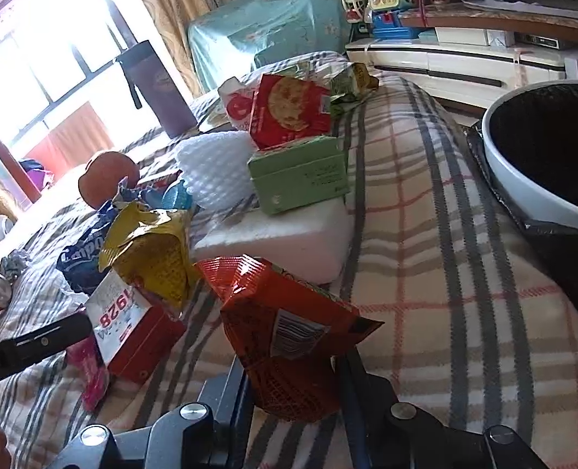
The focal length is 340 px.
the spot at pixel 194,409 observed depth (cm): 7.4
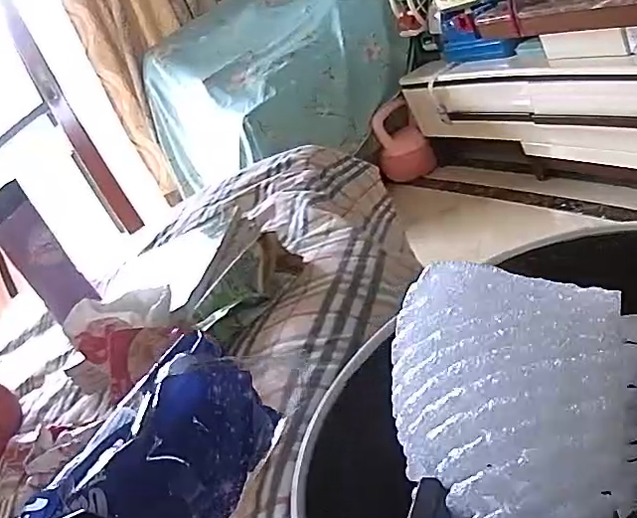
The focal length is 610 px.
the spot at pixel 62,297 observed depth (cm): 67.8
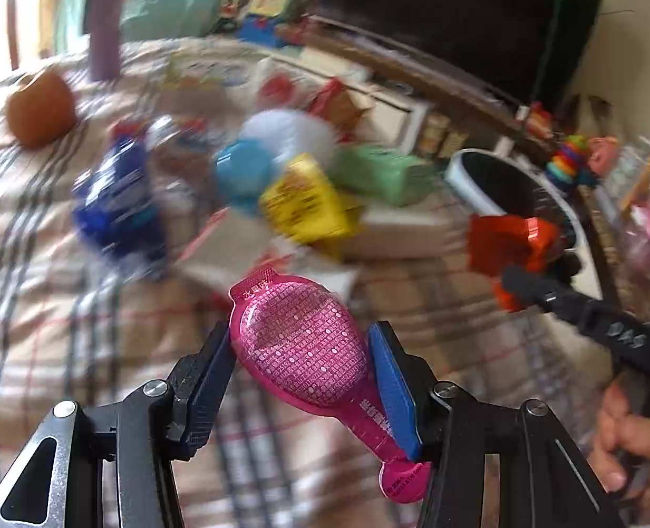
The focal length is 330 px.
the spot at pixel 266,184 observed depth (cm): 22.2
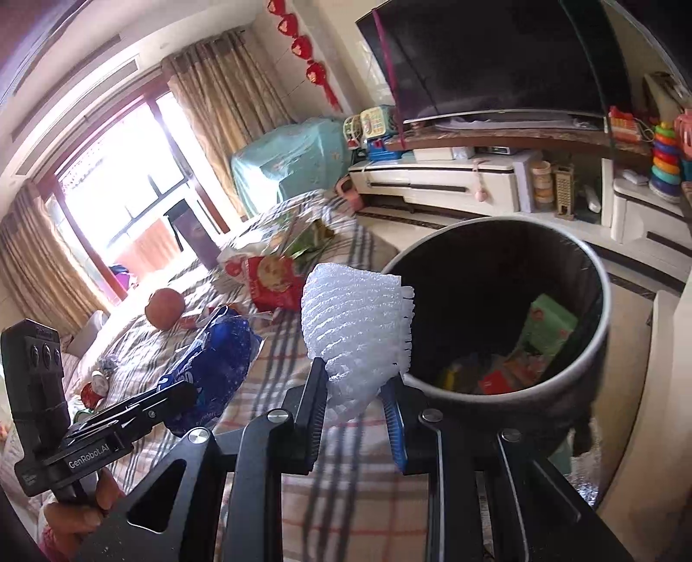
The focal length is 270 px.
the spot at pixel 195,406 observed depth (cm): 15.4
